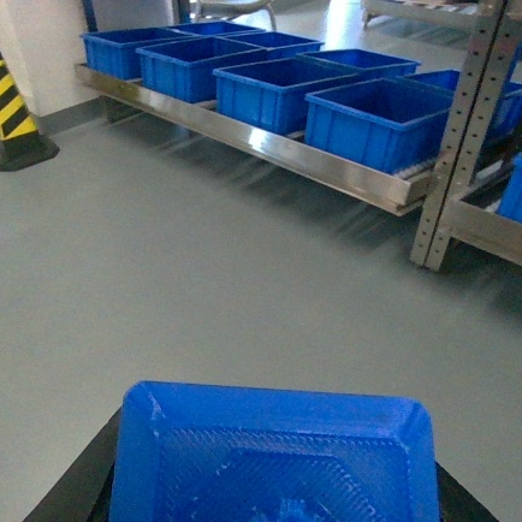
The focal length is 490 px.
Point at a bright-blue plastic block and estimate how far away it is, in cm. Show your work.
Location: (270, 476)
Edges: (113, 479), (437, 479)
Size in the image = 437 - 113 = 324 px
Physical size ≈ 4.5 cm
Distance = focal length * physical size / size in the image = 490 * 4.5 / 324 = 6.8 cm
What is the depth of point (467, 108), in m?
1.295
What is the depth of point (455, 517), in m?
0.066
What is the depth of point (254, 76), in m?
1.962
